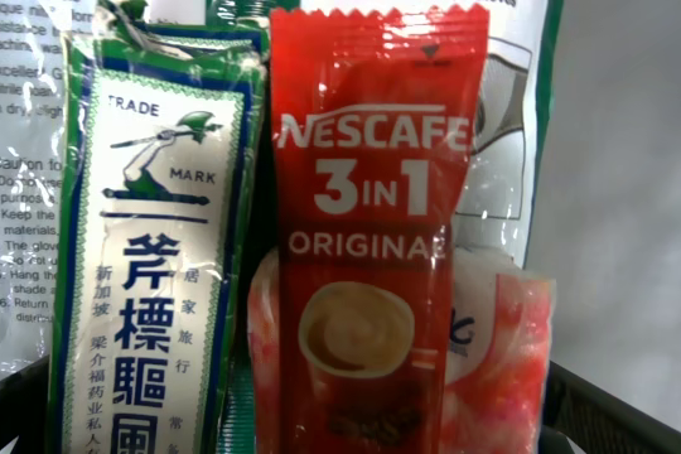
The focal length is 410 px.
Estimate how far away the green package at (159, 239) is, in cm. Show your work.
Physical size ~ 2.8 cm
Edges: (61, 235), (241, 243)
Apparent size = sqrt((241 - 61)**2 + (243 - 235)**2) = 180 px
Distance = focal length * physical size / apparent size = 410 * 2.8 / 180 = 6.4 cm
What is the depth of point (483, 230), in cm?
9.2
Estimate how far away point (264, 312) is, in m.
0.07
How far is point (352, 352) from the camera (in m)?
0.07
